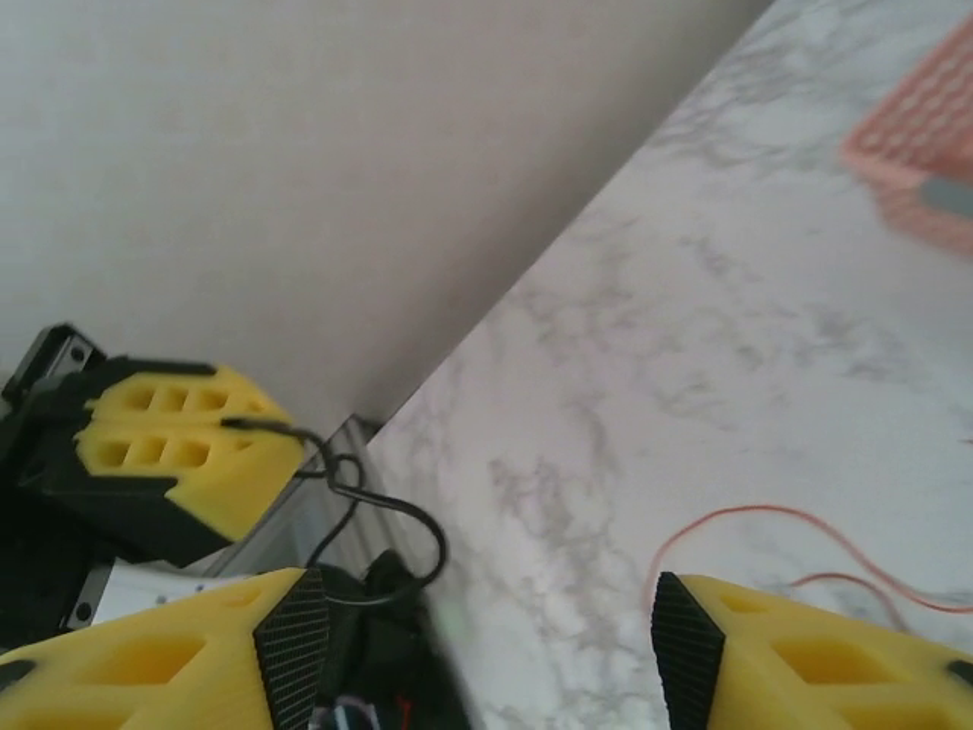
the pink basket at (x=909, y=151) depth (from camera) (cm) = 38.6
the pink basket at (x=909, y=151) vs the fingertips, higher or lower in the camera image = higher
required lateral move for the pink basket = right
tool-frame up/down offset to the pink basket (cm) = 3.1 up
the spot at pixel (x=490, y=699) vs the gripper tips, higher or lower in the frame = lower
